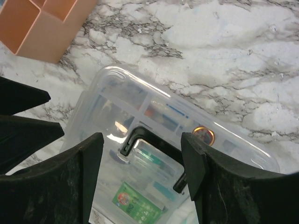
Q1. please estimate depth for the surface at (91, 176)
(Unit: mm) Reply in plain English.
A1. In this image, the depth of the surface at (91, 176) is roughly 115 mm.

Q2. How far is the surface at (61, 14) to the handle at (154, 140)? (Unit: mm) Reply in plain English.
A2. A straight line from the surface at (61, 14) to the handle at (154, 140) would be 281 mm long.

Q3. depth from camera for the handle at (154, 140)
(Unit: mm) Reply in plain English.
A3. Relative to the camera, the handle at (154, 140) sits at a depth of 195 mm.

Q4. The surface at (221, 18) and the surface at (168, 207): which of them is farther from the lens? Reply in plain English.
A4. Comparing the surface at (168, 207) and the surface at (221, 18), the more distant object is the surface at (221, 18).

Q5. Can you tell how far the surface at (78, 56) is from the camera? (Unit: mm) Reply in plain English.
A5. From the viewpoint of this photo, the surface at (78, 56) is 355 mm away.

